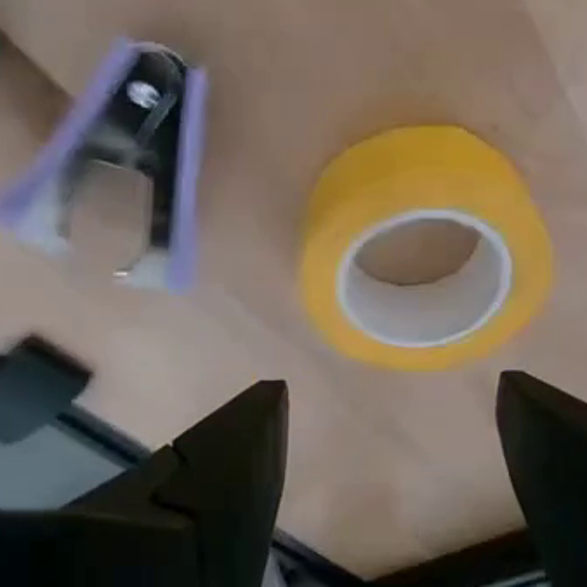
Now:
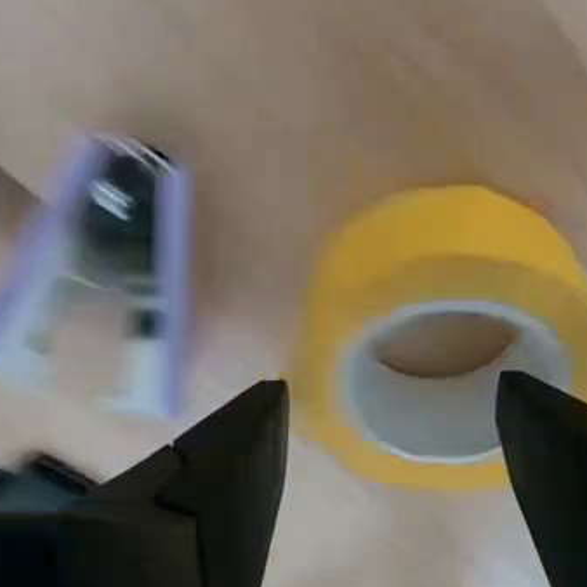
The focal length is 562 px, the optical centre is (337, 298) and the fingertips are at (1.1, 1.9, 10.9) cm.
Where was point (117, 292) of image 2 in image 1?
[140, 177]
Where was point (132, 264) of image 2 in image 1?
[156, 154]
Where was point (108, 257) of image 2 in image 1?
[134, 147]
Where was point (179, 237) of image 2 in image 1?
[197, 133]
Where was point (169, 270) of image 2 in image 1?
[187, 162]
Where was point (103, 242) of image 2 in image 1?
[130, 134]
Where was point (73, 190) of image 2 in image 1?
[106, 84]
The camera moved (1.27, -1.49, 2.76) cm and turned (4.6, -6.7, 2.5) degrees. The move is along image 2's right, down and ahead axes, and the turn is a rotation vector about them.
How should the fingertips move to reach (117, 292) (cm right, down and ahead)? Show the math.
Same point in image 1: (140, 177)
Lens distortion: small
With the camera's turn undone = (140, 177) rotated by (-4.6, 6.7, -2.5) degrees = (209, 234)
Shift in x = 209 - 117 = 92 px
Pixels from centre = 209 - 337 = -128 px
Depth = (focal length * move right - pixels from centre * move ahead) / shift = (562 * 1.27 - (-128) * 2.76) / 92 = (713.74 - (-353.28)) / 92 = 1067.02 / 92 = 11.6 cm
Right of the camera = (x - centre x) * depth / focal length = (117 - 337) * 11.6 / 562 = -4.5 cm
Down from the camera = (y - centre y) * depth / focal length = (292 - 298) * 11.6 / 562 = -0.1 cm
Offset = (right, down, depth) - fingertips = (-4.5, -0.1, 11.6) - (1.1, 1.9, 10.9) = (-5.6, -2.0, 0.7) cm
Would the fingertips close on that exact spot? no
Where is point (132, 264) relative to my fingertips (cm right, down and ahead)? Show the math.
Same point in image 1: (156, 154)
Lens distortion: small
With the camera's turn undone = (156, 154) rotated by (-4.6, 6.7, -2.5) degrees = (224, 211)
Shift in x = 224 - 132 = 92 px
Pixels from centre = 224 - 337 = -113 px
Depth = (focal length * move right - pixels from centre * move ahead) / shift = (562 * 1.27 - (-113) * 2.76) / 92 = (713.74 - (-311.88)) / 92 = 1025.62 / 92 = 11.1 cm
Right of the camera = (x - centre x) * depth / focal length = (132 - 337) * 11.1 / 562 = -4.0 cm
Down from the camera = (y - centre y) * depth / focal length = (264 - 298) * 11.1 / 562 = -0.7 cm
Offset = (right, down, depth) - fingertips = (-4.0, -0.7, 11.1) - (1.1, 1.9, 10.9) = (-5.1, -2.6, 0.2) cm
Would the fingertips close on that exact spot? no
